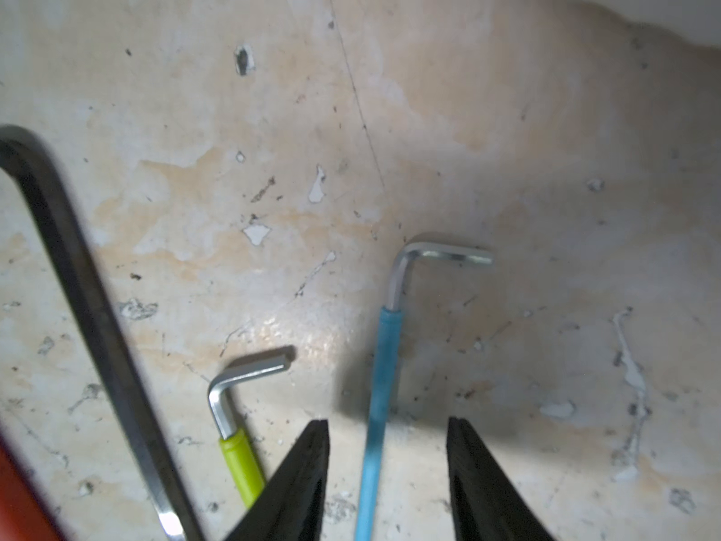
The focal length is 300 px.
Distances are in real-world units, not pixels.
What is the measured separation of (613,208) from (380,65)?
74mm

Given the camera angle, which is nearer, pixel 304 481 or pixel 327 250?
pixel 304 481

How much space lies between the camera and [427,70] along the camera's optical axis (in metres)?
0.080

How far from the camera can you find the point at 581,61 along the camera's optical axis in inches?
2.94

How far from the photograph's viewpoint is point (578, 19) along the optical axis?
0.073m

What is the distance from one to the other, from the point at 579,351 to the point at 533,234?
1.47 inches

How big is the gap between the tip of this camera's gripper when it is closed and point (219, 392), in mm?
54

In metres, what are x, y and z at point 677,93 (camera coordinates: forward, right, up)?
(0.073, 0.081, 0.042)

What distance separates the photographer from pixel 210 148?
0.300 ft

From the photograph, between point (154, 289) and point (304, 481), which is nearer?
point (304, 481)

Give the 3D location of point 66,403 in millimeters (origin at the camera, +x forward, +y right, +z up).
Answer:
(119, -110, -46)

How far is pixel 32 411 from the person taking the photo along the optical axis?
0.122 meters

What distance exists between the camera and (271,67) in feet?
0.277

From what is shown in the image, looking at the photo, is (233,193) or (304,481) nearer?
(304,481)

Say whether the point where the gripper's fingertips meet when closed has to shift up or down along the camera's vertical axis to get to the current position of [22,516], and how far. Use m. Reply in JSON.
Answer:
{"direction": "down", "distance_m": 0.042}

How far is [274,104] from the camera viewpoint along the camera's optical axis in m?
0.087

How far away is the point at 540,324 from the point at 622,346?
2.5 centimetres

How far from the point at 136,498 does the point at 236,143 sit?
5.31 inches

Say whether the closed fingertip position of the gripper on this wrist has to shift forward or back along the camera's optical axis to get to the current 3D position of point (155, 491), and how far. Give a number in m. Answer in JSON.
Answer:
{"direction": "forward", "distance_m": 0.021}

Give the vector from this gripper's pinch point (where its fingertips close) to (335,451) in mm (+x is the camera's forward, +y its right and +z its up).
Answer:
(13, -13, -11)

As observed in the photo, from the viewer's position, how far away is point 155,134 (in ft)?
0.303

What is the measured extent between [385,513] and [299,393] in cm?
5.3

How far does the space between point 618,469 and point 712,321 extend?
0.052m

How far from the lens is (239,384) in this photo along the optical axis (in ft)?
0.354

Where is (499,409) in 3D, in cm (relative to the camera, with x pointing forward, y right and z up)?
(9.7, 4.5, -4.2)
